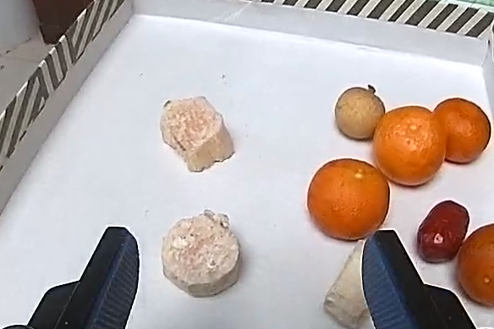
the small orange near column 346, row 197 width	3.1 centimetres.
